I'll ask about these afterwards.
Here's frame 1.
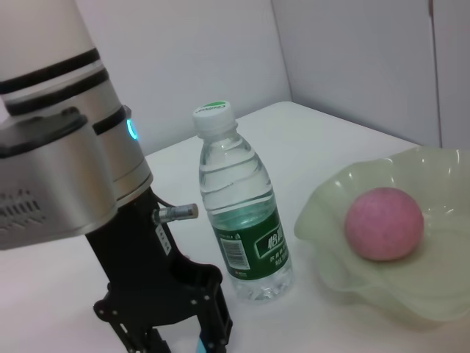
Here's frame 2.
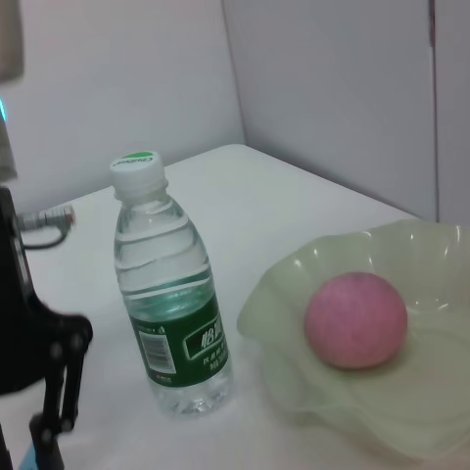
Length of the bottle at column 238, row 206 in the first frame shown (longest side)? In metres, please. 0.182
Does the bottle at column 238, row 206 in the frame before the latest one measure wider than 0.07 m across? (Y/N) N
